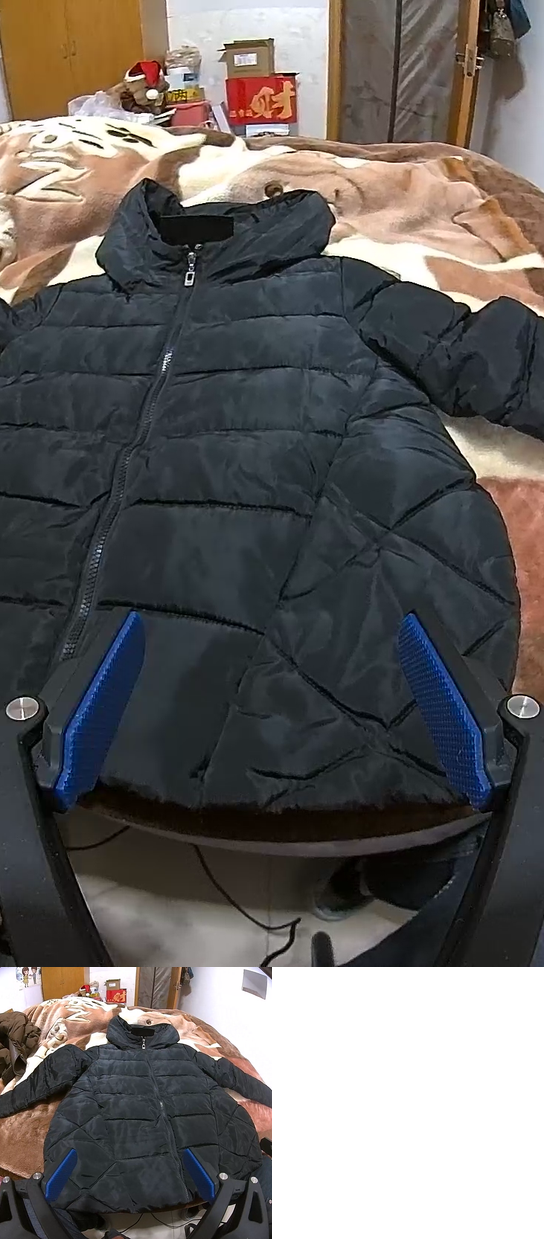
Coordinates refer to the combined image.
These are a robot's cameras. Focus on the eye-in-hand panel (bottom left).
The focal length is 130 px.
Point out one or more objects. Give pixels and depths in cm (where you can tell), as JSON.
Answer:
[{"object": "wardrobe", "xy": [64, 982]}, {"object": "brown fleece blanket", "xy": [16, 1134]}, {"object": "black quilted puffer jacket", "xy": [142, 1113], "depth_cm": 28.5}]

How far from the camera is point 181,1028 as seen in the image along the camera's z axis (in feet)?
2.219

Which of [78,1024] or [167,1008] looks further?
[167,1008]

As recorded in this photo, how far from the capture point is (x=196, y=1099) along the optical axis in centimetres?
32.1

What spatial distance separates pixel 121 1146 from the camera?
0.761 feet

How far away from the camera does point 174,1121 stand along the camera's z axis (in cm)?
27.6

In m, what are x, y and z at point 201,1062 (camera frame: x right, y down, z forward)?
(0.253, -0.156, 0.430)

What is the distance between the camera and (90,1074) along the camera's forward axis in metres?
0.353

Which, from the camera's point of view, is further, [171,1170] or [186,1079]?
[186,1079]

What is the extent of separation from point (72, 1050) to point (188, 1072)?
15.31 inches

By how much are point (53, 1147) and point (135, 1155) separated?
15.1 centimetres

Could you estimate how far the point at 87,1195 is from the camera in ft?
0.476

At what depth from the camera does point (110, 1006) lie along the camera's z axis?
754mm

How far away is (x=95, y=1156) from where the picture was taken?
20.0 centimetres

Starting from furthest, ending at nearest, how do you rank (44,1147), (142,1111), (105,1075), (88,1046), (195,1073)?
(88,1046) > (195,1073) > (105,1075) > (142,1111) > (44,1147)

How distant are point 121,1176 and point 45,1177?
0.515 ft

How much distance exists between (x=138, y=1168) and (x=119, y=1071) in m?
0.271

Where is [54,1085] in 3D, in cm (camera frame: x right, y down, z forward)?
(-22.4, -5.1, 30.5)
